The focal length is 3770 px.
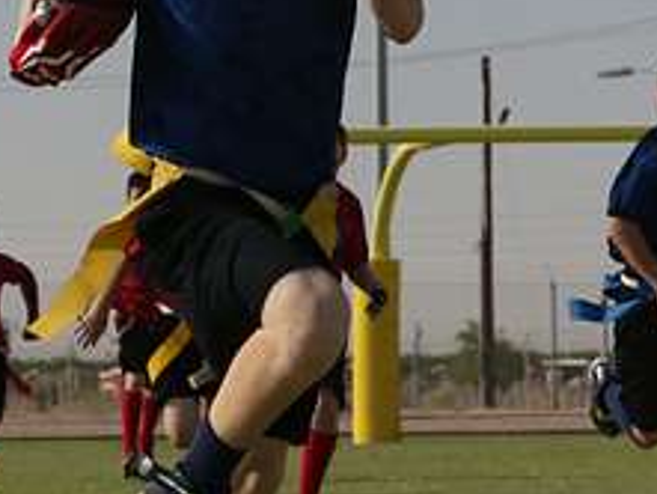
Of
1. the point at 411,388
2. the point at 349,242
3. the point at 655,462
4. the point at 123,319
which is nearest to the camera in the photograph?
the point at 349,242

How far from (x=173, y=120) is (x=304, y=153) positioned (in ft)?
0.93

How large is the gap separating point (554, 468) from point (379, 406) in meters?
7.31

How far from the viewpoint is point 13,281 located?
73.2 ft

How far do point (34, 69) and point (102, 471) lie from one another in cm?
1970

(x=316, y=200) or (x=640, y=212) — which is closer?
(x=316, y=200)

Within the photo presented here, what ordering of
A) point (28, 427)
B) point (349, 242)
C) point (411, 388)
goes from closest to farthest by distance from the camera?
1. point (349, 242)
2. point (28, 427)
3. point (411, 388)

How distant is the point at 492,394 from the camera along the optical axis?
62.9 metres

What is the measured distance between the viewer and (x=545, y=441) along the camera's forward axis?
35425 mm

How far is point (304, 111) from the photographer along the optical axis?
7.88m

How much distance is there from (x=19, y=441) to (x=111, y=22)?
3079 cm

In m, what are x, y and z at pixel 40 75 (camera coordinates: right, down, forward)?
(-0.60, -0.35, 7.80)

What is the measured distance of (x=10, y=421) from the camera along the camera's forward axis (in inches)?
2054

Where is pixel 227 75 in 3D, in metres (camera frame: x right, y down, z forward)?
(-0.21, -0.36, 7.83)

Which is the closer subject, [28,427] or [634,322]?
[634,322]

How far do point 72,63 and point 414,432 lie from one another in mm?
32121

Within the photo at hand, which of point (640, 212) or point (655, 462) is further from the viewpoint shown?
point (655, 462)

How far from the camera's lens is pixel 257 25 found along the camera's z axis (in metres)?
7.80

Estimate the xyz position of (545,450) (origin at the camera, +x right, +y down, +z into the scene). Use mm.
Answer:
(1825, 1711, 31750)

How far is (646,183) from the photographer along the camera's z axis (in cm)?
1384

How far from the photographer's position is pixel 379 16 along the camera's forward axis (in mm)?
7686

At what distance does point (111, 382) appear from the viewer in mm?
21230

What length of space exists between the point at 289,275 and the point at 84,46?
642 mm
